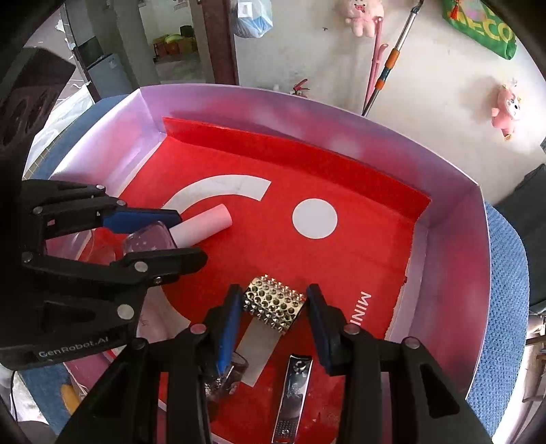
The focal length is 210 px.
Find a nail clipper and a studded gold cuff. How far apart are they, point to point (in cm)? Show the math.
Nail clipper: pixel (290, 392), depth ≈ 9.2 cm
Studded gold cuff: pixel (273, 309), depth ≈ 10.0 cm
Difference in the image plane ≈ 5.0 cm
Depth difference = 10.0 - 9.2 = 0.8 cm
Total distance = √(difference in the image plane² + depth difference²) = √(5.0² + 0.8²) = 5.1 cm
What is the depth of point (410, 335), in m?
0.105
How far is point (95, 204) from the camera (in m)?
0.093
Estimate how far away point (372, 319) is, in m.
0.114
